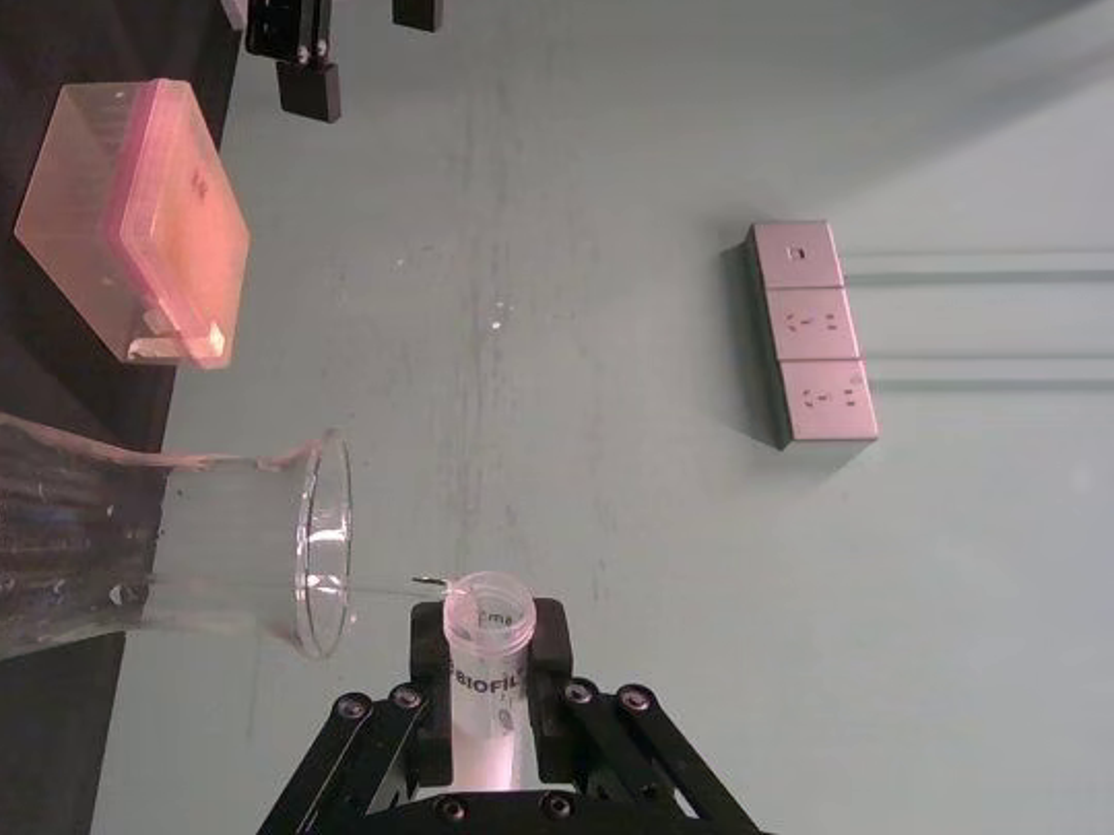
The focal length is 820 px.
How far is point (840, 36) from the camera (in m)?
1.047
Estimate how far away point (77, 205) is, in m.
0.313
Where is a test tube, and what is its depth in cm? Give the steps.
Location: (487, 607)
Endpoints: (452, 680), (525, 680)
Span in pixels = 525 − 452 = 73 px
True span ≈ 1.3 cm
Distance = focal length × true span / span in pixels = 820 × 1.3 / 73 = 14.6 cm
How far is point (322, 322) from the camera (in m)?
0.882
